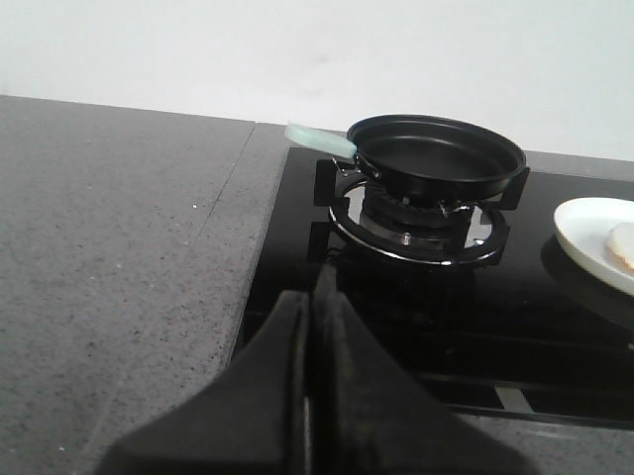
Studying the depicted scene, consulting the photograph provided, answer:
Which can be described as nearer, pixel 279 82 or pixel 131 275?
pixel 131 275

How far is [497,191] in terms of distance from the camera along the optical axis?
1.351 feet

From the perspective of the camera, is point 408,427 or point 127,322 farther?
point 127,322

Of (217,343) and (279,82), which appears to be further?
(279,82)

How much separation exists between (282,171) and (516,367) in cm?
34.9

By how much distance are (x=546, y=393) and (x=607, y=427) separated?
37mm

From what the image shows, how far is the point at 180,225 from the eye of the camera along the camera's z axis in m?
0.458

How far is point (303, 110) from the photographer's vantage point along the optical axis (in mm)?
728

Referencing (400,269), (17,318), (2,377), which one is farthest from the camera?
(400,269)

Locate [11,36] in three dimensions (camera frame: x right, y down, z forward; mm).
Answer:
(-435, -255, 693)

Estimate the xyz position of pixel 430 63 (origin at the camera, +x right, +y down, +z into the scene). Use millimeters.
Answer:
(159, -214, 687)

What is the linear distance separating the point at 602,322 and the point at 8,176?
22.57 inches

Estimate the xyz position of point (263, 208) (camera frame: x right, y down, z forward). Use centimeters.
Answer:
(-5.7, -0.7, 50.2)

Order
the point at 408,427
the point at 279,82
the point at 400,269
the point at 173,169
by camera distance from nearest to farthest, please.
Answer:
1. the point at 408,427
2. the point at 400,269
3. the point at 173,169
4. the point at 279,82

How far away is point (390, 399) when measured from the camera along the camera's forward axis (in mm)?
68

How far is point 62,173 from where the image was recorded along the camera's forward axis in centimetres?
52.9

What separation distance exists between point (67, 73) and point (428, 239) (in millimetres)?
588

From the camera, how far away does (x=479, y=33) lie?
66.5 centimetres

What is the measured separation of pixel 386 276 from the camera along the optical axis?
40.6 cm

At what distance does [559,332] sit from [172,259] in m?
0.307

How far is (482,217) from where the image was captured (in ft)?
1.636

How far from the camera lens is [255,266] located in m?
0.403

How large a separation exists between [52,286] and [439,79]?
55.6 centimetres
